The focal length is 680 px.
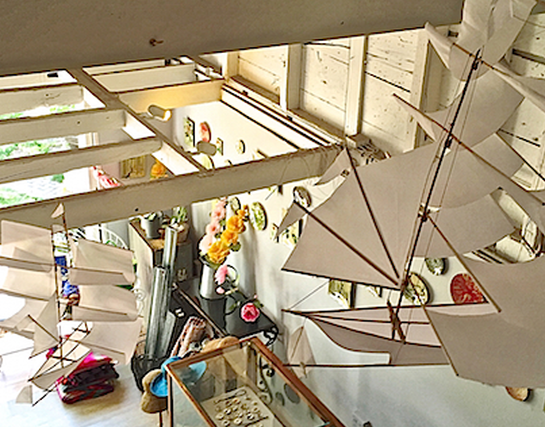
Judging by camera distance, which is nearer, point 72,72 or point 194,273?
point 72,72

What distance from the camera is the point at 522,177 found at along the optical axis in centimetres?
337

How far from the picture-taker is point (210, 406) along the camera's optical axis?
464 centimetres

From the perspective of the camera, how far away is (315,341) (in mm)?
5201

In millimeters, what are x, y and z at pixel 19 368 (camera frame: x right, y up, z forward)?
(-2432, -1490, 6522)

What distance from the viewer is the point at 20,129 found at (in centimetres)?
398

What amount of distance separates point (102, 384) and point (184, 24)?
5273mm

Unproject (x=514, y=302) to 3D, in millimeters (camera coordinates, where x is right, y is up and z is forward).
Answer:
(282, -103, 784)

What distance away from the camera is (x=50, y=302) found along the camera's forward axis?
7.76 feet

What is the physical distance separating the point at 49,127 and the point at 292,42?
2.85m

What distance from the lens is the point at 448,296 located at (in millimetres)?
4001

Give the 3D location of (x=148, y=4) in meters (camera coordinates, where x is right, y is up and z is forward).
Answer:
(-0.25, 0.42, 1.37)

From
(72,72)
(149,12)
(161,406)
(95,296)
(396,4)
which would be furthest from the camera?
(161,406)

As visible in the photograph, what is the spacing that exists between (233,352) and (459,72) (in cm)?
408

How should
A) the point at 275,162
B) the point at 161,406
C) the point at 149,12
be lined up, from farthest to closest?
the point at 161,406
the point at 275,162
the point at 149,12

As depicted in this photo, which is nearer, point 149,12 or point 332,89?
point 149,12

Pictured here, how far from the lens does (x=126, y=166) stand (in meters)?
7.01

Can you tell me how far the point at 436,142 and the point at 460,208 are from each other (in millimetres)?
146

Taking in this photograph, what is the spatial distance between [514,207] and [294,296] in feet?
7.68

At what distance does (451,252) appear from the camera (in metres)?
1.03

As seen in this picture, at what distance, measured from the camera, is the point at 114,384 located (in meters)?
6.27

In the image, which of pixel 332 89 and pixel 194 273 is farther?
pixel 194 273

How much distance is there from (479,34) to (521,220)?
2.54m
